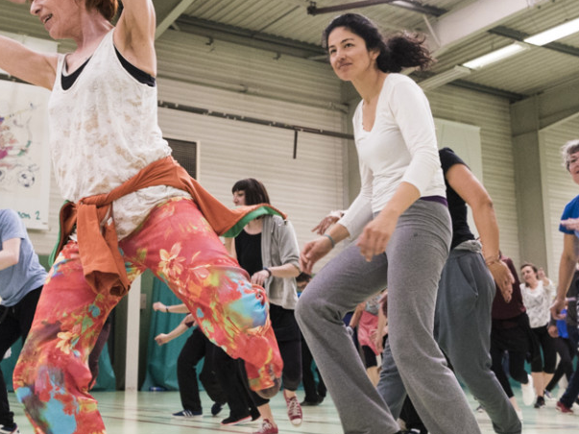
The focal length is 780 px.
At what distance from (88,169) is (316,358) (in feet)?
4.25

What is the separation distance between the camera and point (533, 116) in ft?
55.1

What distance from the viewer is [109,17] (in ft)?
7.28

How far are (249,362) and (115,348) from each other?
431 inches

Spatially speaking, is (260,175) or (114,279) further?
(260,175)

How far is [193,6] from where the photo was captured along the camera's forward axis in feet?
43.3

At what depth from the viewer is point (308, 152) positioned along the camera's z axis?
1471cm

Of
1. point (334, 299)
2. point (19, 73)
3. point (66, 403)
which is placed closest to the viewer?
point (66, 403)

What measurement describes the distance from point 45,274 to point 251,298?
3.11 metres

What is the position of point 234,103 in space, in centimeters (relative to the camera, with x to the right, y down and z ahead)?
(-98, -204, 1398)

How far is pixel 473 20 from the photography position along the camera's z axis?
13.3 metres

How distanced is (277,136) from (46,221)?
4592 millimetres

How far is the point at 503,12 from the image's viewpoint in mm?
12839

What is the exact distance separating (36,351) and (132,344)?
1053 centimetres

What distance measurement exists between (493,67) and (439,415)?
14.3m

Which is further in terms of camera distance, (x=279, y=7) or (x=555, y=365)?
(x=279, y=7)

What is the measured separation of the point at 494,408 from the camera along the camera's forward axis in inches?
124

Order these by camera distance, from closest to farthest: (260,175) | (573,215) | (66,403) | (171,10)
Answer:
(66,403)
(573,215)
(171,10)
(260,175)

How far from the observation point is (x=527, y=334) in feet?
21.3

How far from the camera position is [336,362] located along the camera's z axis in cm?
282

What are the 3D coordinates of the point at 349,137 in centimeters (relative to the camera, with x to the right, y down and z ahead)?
(117, -154, 1521)

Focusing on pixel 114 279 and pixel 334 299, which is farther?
pixel 334 299

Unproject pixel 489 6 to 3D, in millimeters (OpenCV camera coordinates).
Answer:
(3325, -3512, 13054)
